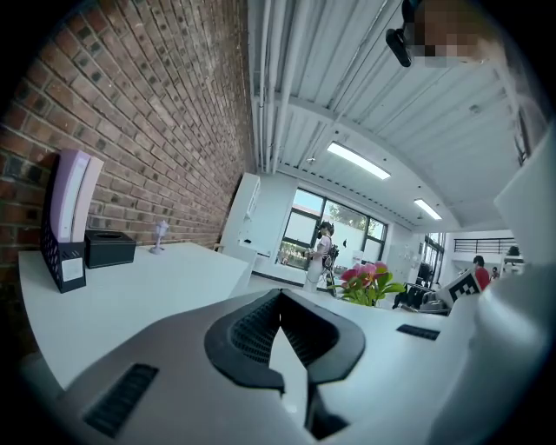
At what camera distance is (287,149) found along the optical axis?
2.700m

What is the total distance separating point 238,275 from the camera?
78.5 cm

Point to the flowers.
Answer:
[369,280]

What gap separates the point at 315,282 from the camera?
2.089 metres

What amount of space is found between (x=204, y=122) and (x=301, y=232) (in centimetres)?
320.3

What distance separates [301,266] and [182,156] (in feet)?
11.399

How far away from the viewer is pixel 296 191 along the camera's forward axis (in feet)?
11.824

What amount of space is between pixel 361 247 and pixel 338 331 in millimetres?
4675

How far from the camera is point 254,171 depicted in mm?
3038

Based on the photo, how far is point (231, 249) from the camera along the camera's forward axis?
1.937 meters

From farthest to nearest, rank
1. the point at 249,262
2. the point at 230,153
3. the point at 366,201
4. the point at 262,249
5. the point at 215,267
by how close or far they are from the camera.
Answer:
the point at 366,201 > the point at 262,249 > the point at 249,262 > the point at 230,153 > the point at 215,267

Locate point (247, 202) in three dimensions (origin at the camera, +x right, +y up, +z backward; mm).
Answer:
(-491, 315, -2049)

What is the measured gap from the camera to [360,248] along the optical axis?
12.438ft

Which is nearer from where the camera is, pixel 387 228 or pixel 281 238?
pixel 281 238

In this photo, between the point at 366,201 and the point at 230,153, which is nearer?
the point at 230,153

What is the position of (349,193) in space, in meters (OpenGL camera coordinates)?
(2.108, 0.858, -3.511)

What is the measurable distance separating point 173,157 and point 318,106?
1.883 m

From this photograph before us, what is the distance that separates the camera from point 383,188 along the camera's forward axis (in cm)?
279.6
